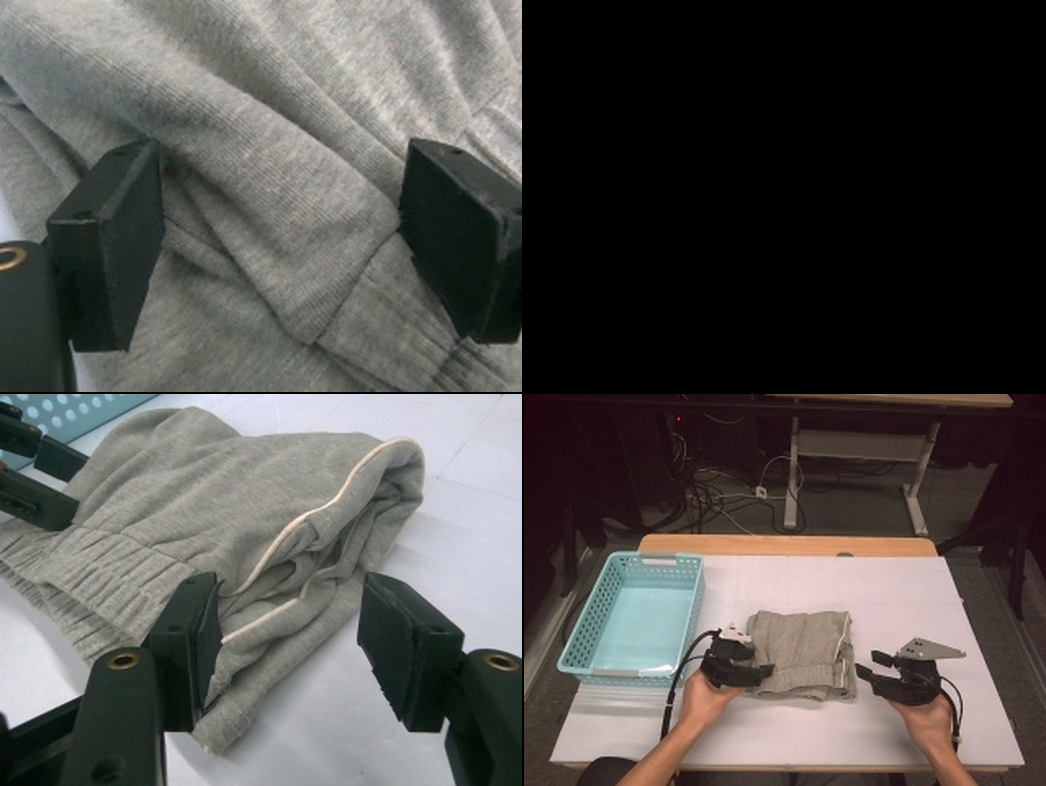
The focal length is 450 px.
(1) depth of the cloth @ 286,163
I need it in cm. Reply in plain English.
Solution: About 9.0 cm from the camera.
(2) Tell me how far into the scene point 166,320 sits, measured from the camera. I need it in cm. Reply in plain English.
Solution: Roughly 9.3 cm.
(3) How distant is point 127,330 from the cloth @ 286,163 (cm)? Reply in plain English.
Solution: Looks like 4.3 cm.
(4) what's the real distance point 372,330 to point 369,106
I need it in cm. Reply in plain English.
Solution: Approximately 4.7 cm.
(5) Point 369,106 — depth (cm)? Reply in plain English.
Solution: I'd estimate 9.9 cm.
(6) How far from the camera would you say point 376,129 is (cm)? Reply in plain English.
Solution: Depth: 9.9 cm.
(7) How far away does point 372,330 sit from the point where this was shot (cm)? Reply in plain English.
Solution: Looks like 8.7 cm.
